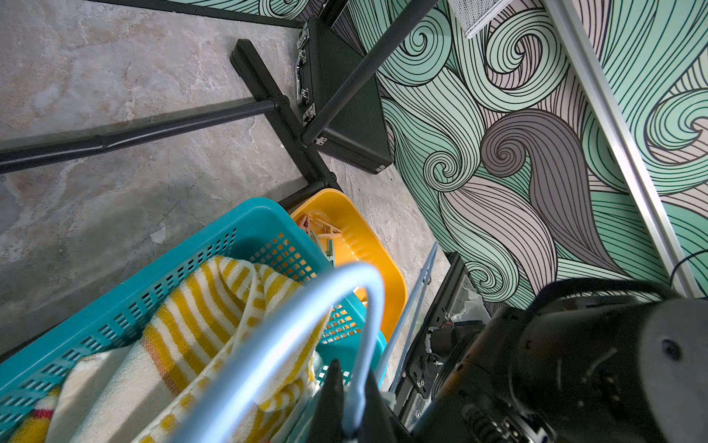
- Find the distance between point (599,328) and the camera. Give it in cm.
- 9.7 cm
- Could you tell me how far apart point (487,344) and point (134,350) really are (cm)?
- 28.0 cm
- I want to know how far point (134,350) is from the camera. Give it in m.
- 0.209 m
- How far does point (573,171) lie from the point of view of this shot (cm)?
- 54.5 cm
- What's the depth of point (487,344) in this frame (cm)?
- 17.0 cm
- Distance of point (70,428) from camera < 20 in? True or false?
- true
